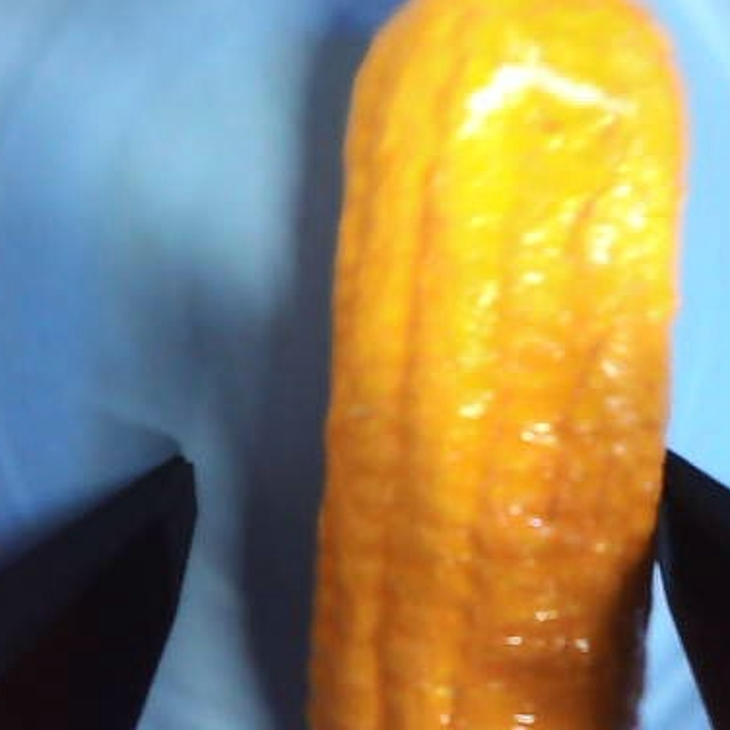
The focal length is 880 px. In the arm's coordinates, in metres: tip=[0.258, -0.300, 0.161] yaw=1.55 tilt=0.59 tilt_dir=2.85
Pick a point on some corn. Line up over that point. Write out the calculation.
Corn: at (497, 383)
Going straight down, the gripper lands at: (431, 477)
Offset right in the picture ≈ 0.004 m
Offset up in the picture ≈ 0.011 m
Picture right, in the arm's axes = (cos(yaw), sin(yaw)) = (cos(1.55), sin(1.55)) = (0.021, 1.000)
Picture up, in the arm's axes = (-sin(yaw), cos(yaw)) = (-1.000, 0.021)
Move = offset right × picture right + offset up × picture up = 0.004 × (0.021, 1.000) + 0.011 × (-1.000, 0.021) = (-0.011, 0.004) m
Target = tip + move = (0.258, -0.300) + (-0.011, 0.004) = (0.247, -0.296) m
Length of the move = √((-0.011)² + 0.004²) = 0.012 m
Already lined up (within 0.02 m)? 0.012 < 0.02, so yes
